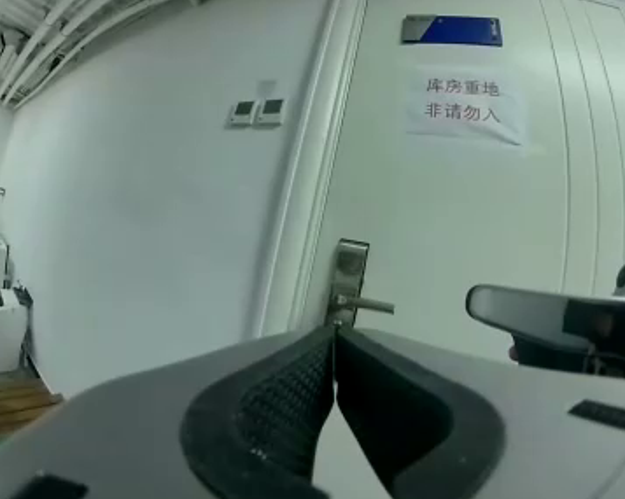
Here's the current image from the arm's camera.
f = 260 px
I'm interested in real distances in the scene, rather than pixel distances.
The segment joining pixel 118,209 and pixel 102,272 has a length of 28.6 cm.
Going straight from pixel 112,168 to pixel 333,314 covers 120.6 cm.
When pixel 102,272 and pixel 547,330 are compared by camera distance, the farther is pixel 102,272.
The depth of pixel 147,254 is 88.4 cm.
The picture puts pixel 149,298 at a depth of 86.4 cm.
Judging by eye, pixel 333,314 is 60.8 cm from the camera.
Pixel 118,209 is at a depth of 99.5 cm.
